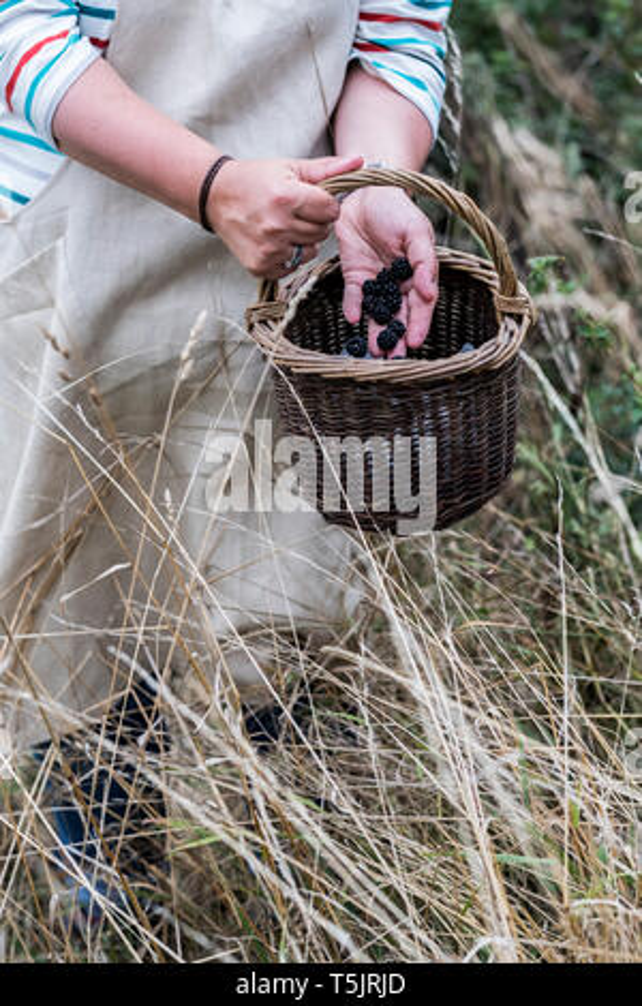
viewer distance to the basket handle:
1.54 metres
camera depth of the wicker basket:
1.51 metres
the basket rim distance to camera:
1.49 metres
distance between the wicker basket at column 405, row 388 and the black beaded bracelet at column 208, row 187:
0.26 metres
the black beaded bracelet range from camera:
1.54 metres
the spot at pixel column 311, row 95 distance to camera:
1.69 metres
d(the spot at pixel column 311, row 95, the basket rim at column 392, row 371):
0.36 metres
